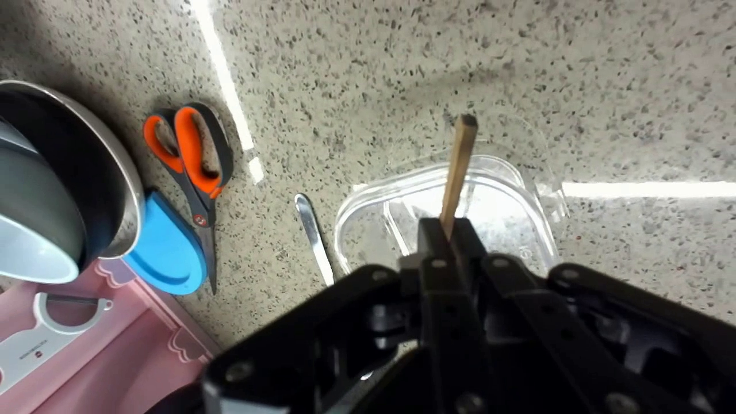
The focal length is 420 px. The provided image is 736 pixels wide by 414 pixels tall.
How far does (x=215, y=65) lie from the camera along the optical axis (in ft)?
0.998

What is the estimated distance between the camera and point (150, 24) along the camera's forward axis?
30.6 centimetres

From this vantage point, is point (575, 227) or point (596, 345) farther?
point (575, 227)

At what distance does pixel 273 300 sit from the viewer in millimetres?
417

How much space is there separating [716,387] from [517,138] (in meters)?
0.187

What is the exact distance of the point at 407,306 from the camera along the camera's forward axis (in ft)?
0.398

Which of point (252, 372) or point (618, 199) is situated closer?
point (252, 372)

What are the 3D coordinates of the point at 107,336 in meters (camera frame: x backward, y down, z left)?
(-0.432, 0.131, 0.269)

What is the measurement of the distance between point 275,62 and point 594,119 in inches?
8.00

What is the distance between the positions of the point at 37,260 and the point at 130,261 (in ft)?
0.266

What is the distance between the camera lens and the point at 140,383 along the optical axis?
17.28 inches

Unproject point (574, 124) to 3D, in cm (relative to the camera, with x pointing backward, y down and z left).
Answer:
(-24.1, -4.8, -11.6)

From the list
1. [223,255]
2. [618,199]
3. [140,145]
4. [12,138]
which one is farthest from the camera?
[223,255]

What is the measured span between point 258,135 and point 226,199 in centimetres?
7.9

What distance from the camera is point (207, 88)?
0.317 metres

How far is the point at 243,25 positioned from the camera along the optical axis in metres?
0.281

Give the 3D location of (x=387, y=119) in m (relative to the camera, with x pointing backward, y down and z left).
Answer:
(-0.279, -0.059, -0.011)

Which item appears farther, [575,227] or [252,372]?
[575,227]

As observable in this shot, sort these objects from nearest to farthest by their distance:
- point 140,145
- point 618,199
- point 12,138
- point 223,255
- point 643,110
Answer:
point 643,110, point 618,199, point 12,138, point 140,145, point 223,255

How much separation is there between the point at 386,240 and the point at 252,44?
170 mm

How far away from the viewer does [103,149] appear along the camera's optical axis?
351 mm

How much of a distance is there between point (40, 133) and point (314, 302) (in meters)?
0.316

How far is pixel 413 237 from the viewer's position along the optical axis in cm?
31.8
